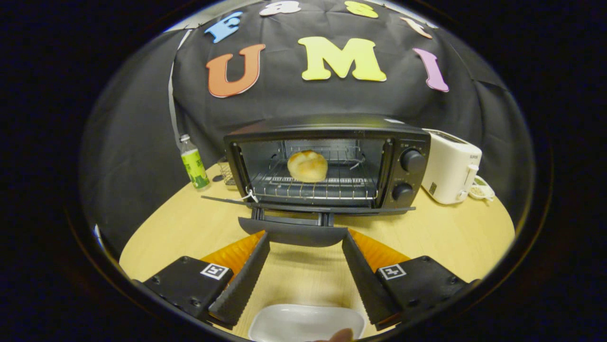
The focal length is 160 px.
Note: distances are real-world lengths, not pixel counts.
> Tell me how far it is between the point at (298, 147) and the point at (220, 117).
about 42.0 centimeters
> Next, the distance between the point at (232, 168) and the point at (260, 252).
about 19.9 centimeters
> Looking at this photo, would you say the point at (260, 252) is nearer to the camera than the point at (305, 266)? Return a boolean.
true
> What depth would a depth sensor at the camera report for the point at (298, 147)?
about 44.0 centimeters
